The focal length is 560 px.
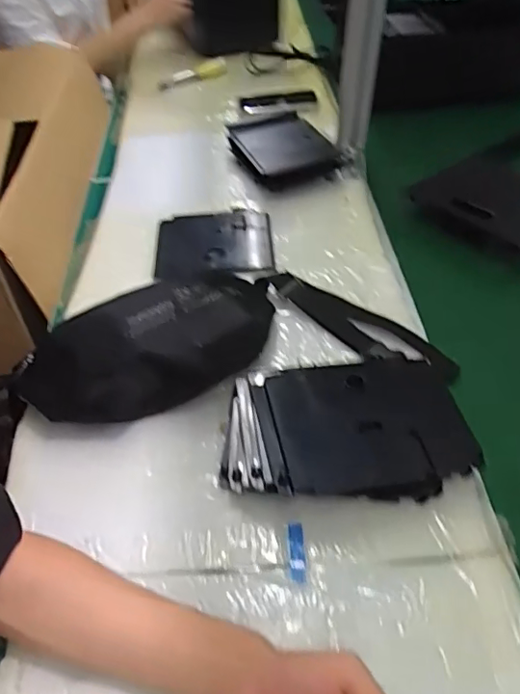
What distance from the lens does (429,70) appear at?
3.568 feet

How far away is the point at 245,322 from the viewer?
0.577 m

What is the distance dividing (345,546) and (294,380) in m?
0.149

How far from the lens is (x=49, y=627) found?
39.0 cm

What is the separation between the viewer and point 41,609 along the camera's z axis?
0.393m

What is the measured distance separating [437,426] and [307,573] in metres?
0.171

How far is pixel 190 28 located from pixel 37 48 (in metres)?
0.366

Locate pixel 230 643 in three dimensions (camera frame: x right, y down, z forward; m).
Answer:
(-0.020, 0.198, 0.375)

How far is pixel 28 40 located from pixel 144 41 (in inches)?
12.99

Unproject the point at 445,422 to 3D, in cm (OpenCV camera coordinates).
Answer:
(16.6, 6.8, 50.1)

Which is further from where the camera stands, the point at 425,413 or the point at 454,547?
the point at 425,413

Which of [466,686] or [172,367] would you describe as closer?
[466,686]

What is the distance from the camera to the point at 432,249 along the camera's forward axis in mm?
839

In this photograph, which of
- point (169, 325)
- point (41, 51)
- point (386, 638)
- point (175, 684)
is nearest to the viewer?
point (175, 684)

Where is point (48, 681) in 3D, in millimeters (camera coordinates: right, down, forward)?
(-153, 242, 405)

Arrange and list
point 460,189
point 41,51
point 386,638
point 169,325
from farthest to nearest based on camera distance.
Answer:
1. point 41,51
2. point 460,189
3. point 169,325
4. point 386,638

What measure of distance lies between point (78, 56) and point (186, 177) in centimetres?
30.7

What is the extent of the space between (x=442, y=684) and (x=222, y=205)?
64.1cm

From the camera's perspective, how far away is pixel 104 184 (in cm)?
90.0

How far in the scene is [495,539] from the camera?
463 millimetres

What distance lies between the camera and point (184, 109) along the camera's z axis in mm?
1144

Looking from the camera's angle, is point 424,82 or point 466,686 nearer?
point 466,686

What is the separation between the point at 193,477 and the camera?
512 millimetres
